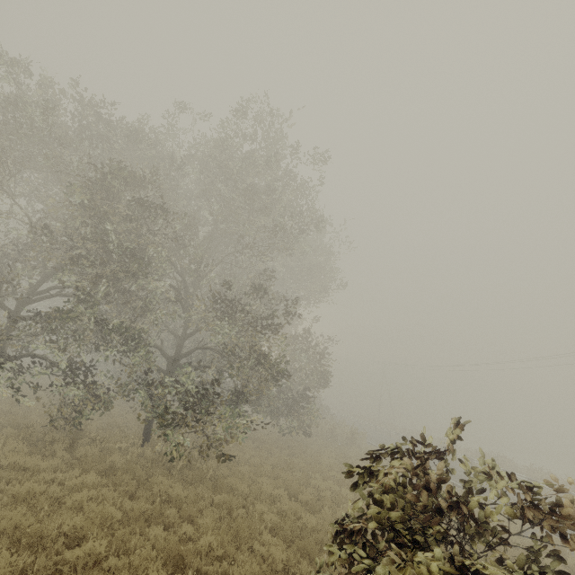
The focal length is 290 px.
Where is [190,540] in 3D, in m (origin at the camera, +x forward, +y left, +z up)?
(7.04, 2.36, -6.19)

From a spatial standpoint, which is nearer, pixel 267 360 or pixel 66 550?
pixel 66 550

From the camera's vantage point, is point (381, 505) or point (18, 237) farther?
point (18, 237)

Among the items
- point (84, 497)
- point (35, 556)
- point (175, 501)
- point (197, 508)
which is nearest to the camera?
point (35, 556)

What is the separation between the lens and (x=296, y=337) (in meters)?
20.3

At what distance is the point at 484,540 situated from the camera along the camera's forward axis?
4105 millimetres

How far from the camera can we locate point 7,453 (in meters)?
8.60

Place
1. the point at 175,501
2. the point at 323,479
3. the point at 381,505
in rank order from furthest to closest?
the point at 323,479 > the point at 175,501 > the point at 381,505

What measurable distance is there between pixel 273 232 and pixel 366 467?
11.3m

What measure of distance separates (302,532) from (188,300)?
33.9ft

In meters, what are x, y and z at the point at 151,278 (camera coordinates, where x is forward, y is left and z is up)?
(10.89, 5.16, 0.32)

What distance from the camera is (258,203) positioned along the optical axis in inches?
522

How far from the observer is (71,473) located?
28.0 ft

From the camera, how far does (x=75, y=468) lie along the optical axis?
8852 mm

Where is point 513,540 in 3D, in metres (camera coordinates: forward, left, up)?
(10.39, -8.17, -9.14)

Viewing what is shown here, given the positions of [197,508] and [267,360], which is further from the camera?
[267,360]

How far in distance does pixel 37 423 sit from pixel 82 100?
13.8 m

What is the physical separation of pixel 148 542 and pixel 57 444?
22.3 feet

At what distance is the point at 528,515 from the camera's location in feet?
11.2

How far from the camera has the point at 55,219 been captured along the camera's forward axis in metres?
12.7

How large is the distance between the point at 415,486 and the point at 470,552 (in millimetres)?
832

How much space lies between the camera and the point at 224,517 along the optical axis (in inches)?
324
